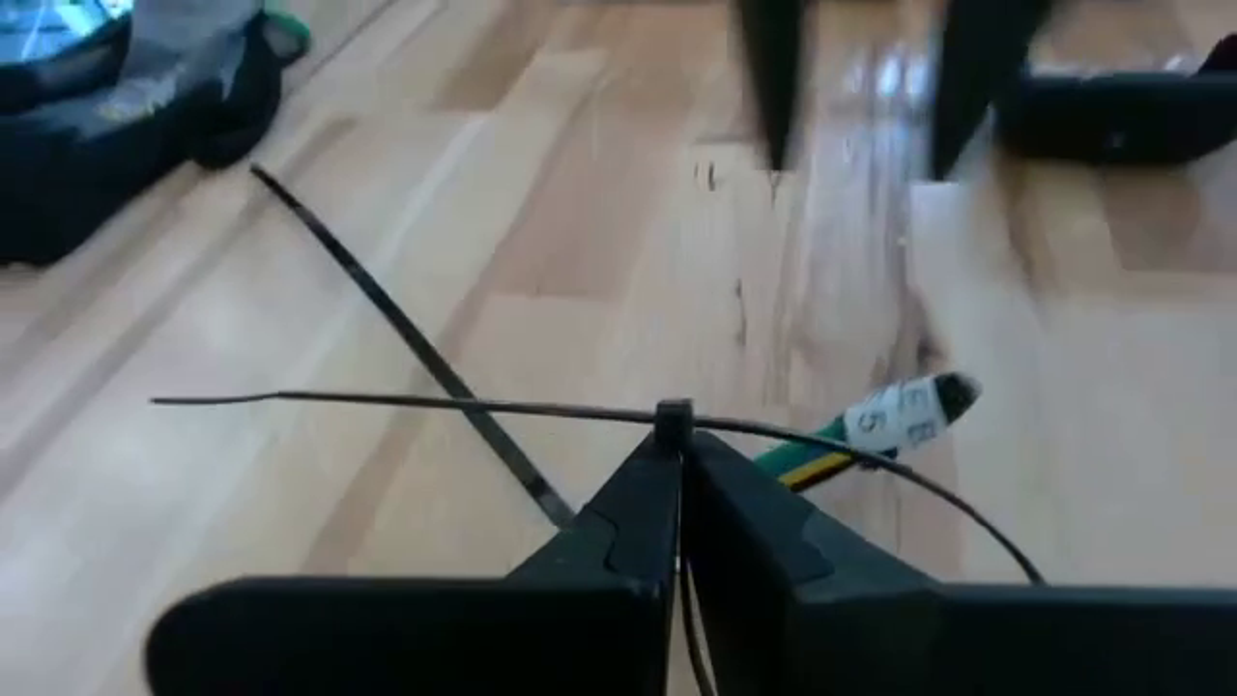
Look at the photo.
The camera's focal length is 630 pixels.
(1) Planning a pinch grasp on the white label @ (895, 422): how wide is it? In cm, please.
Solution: approximately 1.1 cm
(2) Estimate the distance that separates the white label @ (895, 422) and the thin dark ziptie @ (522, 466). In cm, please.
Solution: approximately 8.7 cm
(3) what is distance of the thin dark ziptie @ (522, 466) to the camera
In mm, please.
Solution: approximately 156 mm
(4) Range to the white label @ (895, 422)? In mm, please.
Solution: approximately 114 mm
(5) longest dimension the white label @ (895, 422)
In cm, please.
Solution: approximately 1.7 cm
